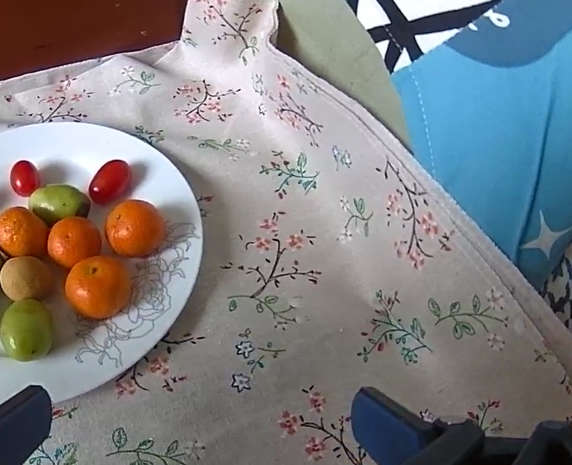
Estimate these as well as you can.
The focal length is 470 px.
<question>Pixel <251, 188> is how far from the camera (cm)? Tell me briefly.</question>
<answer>From the viewpoint of this photo, pixel <251, 188> is 31.4 centimeters away.</answer>
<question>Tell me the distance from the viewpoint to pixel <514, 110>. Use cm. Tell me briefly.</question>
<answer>From the viewpoint of this photo, pixel <514, 110> is 16.5 centimeters away.</answer>
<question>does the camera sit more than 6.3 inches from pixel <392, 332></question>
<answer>yes</answer>
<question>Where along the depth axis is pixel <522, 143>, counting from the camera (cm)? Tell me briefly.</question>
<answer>The distance between the lens and pixel <522, 143> is 16.7 centimeters.</answer>
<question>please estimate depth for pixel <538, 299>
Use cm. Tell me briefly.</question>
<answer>Seen from the camera, pixel <538, 299> lies at a depth of 18.2 centimeters.</answer>
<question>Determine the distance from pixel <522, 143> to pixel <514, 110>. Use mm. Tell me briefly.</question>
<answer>The straight-line distance between pixel <522, 143> and pixel <514, 110> is 13 millimeters.</answer>
